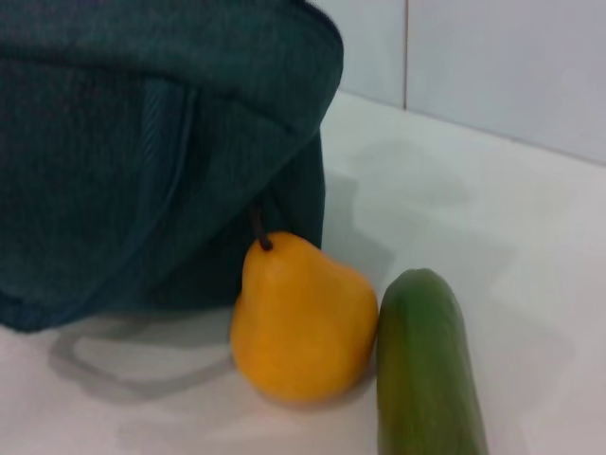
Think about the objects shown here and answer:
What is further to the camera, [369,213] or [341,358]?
[369,213]

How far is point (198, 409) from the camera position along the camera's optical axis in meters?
0.265

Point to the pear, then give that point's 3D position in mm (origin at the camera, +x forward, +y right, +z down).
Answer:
(304, 323), at (245, -2, 40)

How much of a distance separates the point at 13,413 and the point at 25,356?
36mm

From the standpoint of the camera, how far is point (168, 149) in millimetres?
193

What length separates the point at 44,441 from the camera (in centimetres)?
25.5

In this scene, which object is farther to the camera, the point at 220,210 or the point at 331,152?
the point at 331,152

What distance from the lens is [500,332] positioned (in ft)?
0.953

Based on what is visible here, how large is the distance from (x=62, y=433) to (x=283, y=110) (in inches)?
6.92

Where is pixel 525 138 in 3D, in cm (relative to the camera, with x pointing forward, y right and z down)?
(45.2, 16.9, -7.1)

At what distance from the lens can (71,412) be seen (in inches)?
10.51

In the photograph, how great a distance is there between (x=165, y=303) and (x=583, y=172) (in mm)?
310

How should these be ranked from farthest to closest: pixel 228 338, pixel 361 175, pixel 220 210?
pixel 361 175 > pixel 228 338 > pixel 220 210

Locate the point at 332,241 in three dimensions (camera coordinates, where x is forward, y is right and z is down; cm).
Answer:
(36.3, 1.5, 0.7)

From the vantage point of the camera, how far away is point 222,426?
0.256 meters

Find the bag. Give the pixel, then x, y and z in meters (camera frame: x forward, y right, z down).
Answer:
(142,142), at (0.193, -0.056, -0.029)

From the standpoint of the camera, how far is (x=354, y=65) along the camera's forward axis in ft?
1.756

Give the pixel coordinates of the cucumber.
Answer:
(426, 369)

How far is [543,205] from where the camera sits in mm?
384

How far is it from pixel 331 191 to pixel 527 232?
0.135 metres
